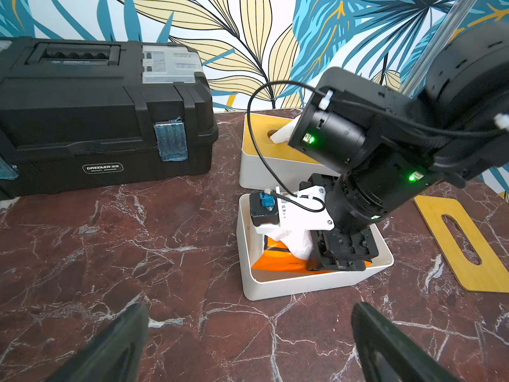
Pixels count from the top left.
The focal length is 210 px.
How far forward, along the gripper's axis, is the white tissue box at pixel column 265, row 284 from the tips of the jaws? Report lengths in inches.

~5.3 inches.

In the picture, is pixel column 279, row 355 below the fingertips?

Yes.

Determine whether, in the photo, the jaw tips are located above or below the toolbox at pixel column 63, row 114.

Below.

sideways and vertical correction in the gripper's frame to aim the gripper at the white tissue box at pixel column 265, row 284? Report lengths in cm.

Right 2.1 centimeters and down 13.9 centimeters.

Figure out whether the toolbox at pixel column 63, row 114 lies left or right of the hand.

Left.

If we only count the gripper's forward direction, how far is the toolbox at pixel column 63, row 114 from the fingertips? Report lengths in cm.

~24.4 centimeters.

